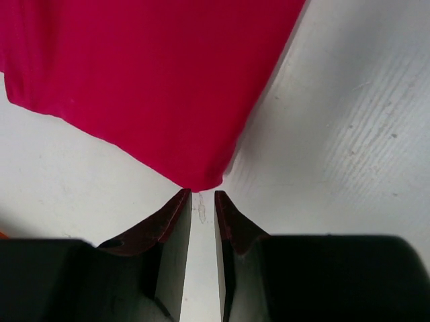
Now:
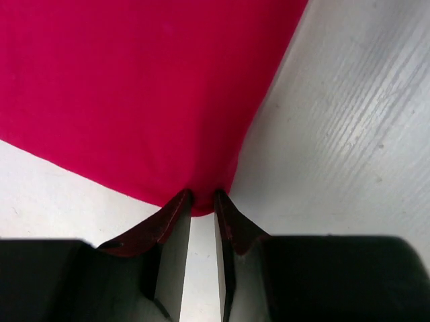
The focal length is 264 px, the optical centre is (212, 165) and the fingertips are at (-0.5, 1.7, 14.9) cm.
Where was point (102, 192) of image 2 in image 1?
[138, 170]
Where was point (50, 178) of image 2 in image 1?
[98, 158]
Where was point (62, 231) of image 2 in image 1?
[101, 206]
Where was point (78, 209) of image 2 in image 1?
[117, 185]
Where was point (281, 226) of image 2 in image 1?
[277, 194]
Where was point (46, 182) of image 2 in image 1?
[94, 161]
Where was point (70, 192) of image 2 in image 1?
[112, 170]
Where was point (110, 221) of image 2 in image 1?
[142, 195]
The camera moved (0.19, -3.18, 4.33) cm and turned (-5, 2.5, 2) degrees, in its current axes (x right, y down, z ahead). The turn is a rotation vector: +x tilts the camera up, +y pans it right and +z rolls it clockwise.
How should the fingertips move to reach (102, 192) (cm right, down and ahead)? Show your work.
In image 1: (138, 170)
Lens distortion: small
Without the rotation = (138, 170) rotated by (5, -2.5, -2) degrees = (125, 150)
Shift in y = 150 - 192 = -42 px
Pixels from centre = 150 - 165 = -15 px
Depth = (focal length × move down - pixels from centre × move ahead) / shift = (264 × (-3.18) - (-15) × 4.33) / (-42) = (-839.52 - (-64.95)) / (-42) = -774.57 / (-42) = 18.4 cm
Right of the camera = (x - centre x) × depth / focal length = (102 - 212) × 18.4 / 264 = -7.7 cm
Down from the camera = (y - centre y) × depth / focal length = (192 - 165) × 18.4 / 264 = 1.9 cm
Offset = (right, down, depth) - fingertips = (-7.7, 1.9, 18.4) - (-0.5, 1.7, 14.9) = (-7.2, 0.2, 3.5) cm
Would the fingertips close on that exact spot? no
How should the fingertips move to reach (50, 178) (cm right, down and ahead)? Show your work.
In image 1: (98, 158)
Lens distortion: small
Without the rotation = (98, 158) rotated by (5, -2.5, -2) degrees = (83, 139)
Shift in y = 139 - 178 = -39 px
Pixels from centre = 139 - 165 = -26 px
Depth = (focal length × move down - pixels from centre × move ahead) / shift = (264 × (-3.18) - (-26) × 4.33) / (-39) = (-839.52 - (-112.58)) / (-39) = -726.94 / (-39) = 18.6 cm
Right of the camera = (x - centre x) × depth / focal length = (50 - 212) × 18.6 / 264 = -11.4 cm
Down from the camera = (y - centre y) × depth / focal length = (178 - 165) × 18.6 / 264 = 0.9 cm
Offset = (right, down, depth) - fingertips = (-11.4, 0.9, 18.6) - (-0.5, 1.7, 14.9) = (-10.9, -0.8, 3.7) cm
Would the fingertips close on that exact spot? no
